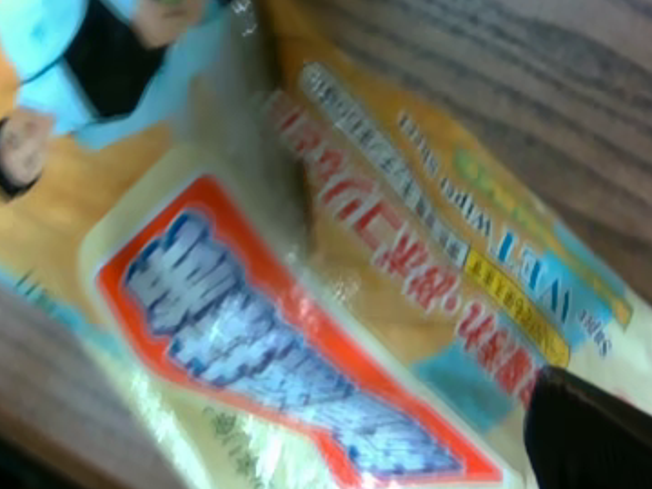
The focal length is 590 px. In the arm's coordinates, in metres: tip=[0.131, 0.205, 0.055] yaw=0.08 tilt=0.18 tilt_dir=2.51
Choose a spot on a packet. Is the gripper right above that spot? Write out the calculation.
Packet: at (284, 293)
Spot straight below the gripper: (263, 292)
Offset right in the image ~ 0.004 m
Offset up in the image ~ 0.000 m
Image right, in the arm's axes = (cos(yaw), sin(yaw)) = (cos(0.08), sin(0.08)) = (0.997, 0.080)
Image up, in the arm's axes = (-sin(yaw), cos(yaw)) = (-0.080, 0.997)
Move = offset right * image right + offset up * image up = 0.004 * (0.997, 0.080) + 0.000 * (-0.080, 0.997) = (0.004, 0.000) m
Target = tip + move = (0.131, 0.205) + (0.004, 0.000) = (0.135, 0.205) m
Distance to move = sqrt(0.004**2 + 0.000**2) = 0.004 m
Lined up (within 0.02 m)? 0.004 < 0.02, so yes
